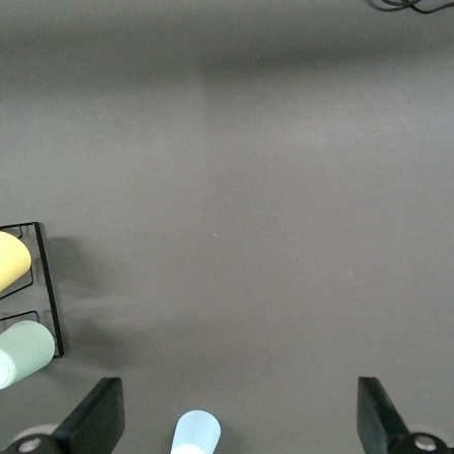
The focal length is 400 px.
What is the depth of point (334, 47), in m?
0.584
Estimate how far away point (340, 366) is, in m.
0.659
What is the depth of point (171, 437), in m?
0.687
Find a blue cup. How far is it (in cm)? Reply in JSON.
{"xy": [196, 445], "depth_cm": 60.0}
